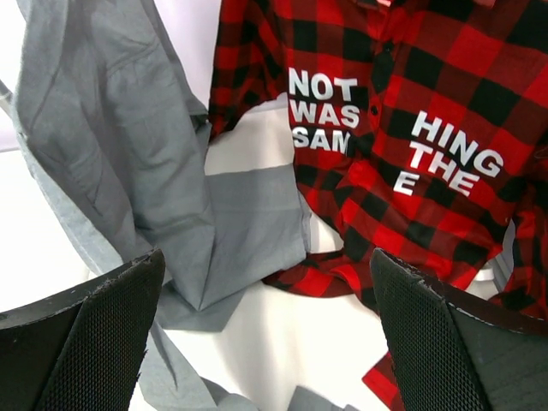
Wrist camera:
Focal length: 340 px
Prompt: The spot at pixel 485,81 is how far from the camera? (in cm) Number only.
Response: 31.5

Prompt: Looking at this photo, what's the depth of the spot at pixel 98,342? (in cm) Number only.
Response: 9.1

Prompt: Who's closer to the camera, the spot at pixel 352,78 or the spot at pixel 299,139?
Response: spot at pixel 352,78

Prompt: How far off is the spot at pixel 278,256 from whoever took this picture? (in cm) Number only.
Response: 49.4

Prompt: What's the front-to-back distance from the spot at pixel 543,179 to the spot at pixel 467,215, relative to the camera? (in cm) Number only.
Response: 10.6

